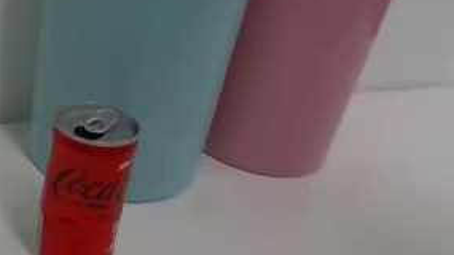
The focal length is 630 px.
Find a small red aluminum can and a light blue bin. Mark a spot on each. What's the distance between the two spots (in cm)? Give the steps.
Small red aluminum can: pixel (85, 195), depth ≈ 37.3 cm
Light blue bin: pixel (142, 26), depth ≈ 42.3 cm
Difference in the image plane ≈ 11.8 cm
Depth difference = 42.3 − 37.3 = 5.0 cm
Distance = √(difference in the image plane² + depth difference²) = √(11.8² + 5.0²) = 12.8 cm
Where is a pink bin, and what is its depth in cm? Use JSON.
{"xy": [308, 35], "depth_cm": 51.6}
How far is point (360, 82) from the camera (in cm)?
83.2
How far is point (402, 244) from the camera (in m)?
0.51
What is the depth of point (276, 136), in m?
0.56
